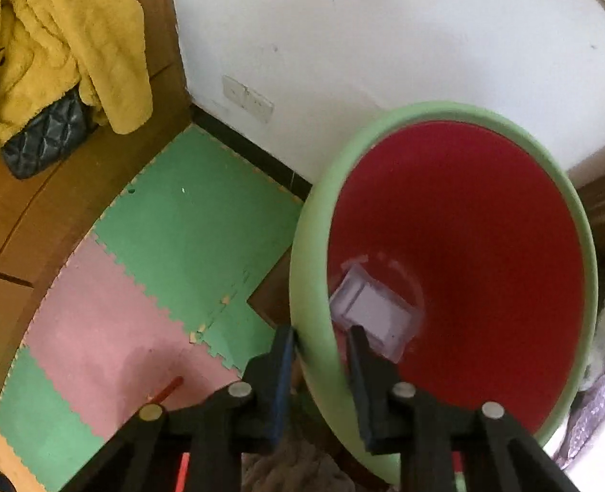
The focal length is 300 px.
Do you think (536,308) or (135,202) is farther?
(135,202)

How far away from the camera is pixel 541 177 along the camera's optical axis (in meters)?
0.166

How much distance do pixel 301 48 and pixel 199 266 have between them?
0.679 metres

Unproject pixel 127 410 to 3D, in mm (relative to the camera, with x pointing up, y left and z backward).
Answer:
(-518, 571, -713)

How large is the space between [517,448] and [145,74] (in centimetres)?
73.9

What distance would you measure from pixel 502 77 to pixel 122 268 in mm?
1069

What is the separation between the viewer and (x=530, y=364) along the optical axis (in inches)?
7.05

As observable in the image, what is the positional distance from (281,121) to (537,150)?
2.091 feet

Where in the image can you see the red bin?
(473, 238)

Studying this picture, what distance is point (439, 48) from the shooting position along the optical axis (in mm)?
308

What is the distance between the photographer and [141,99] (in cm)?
52.1

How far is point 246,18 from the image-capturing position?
0.462 m

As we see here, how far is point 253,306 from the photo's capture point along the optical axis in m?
0.363

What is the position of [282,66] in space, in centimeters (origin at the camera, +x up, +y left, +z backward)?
(37.6, 4.7, -53.3)

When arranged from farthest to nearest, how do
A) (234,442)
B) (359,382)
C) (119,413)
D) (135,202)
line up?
(135,202) → (119,413) → (359,382) → (234,442)

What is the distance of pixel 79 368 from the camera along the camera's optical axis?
2.371 ft

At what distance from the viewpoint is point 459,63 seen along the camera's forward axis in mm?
307

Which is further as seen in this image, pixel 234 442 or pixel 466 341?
pixel 466 341
